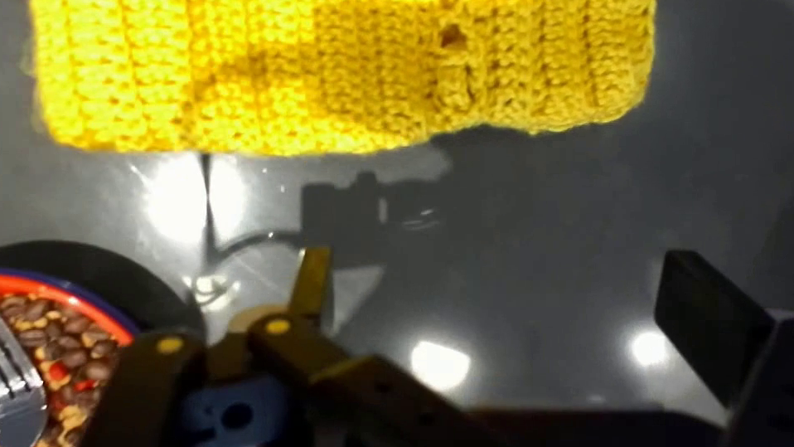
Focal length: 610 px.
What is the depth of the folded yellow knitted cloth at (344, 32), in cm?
26.0
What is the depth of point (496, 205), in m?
0.301
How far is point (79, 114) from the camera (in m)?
0.246
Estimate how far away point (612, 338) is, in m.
0.316
